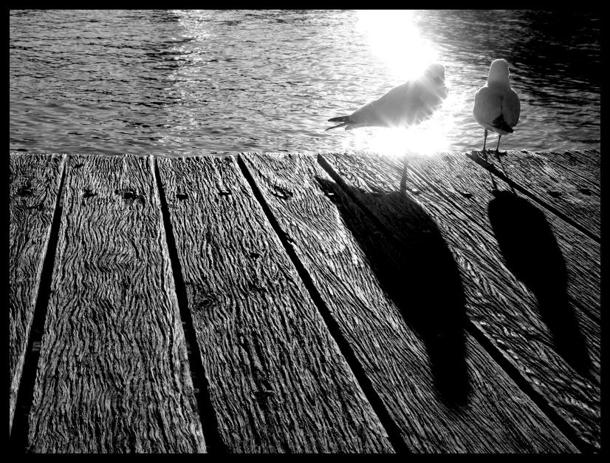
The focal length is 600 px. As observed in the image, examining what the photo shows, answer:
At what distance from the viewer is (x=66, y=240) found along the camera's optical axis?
6.23 ft

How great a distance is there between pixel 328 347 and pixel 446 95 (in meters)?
3.04

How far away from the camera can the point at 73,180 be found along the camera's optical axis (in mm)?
2355

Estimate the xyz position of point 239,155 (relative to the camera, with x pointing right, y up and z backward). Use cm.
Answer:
(-29, 34, -271)

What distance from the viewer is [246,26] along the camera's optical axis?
1016 centimetres

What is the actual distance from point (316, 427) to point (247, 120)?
5265 millimetres

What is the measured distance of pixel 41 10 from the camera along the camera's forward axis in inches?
427

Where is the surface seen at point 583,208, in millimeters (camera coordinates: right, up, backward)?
(1092, 88, -2361)

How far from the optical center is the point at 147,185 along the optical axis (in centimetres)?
235

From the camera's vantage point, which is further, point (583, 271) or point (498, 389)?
point (583, 271)

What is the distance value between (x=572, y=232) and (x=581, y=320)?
615mm

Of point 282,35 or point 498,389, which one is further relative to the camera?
point 282,35

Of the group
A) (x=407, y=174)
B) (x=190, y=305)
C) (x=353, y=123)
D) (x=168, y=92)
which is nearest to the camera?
(x=190, y=305)

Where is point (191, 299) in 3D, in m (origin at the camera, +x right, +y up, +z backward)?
(-0.31, -0.18, -1.62)

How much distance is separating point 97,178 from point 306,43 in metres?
7.36

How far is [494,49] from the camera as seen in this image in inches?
348

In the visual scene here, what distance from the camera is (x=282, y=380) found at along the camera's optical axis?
1.35 meters

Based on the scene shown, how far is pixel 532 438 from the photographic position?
122 centimetres

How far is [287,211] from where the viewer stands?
86.1 inches

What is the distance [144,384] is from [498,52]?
856 cm

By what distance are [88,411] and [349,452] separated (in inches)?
21.2

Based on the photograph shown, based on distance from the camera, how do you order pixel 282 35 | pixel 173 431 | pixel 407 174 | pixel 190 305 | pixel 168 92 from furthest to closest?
pixel 282 35, pixel 168 92, pixel 407 174, pixel 190 305, pixel 173 431

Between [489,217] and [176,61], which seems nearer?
[489,217]
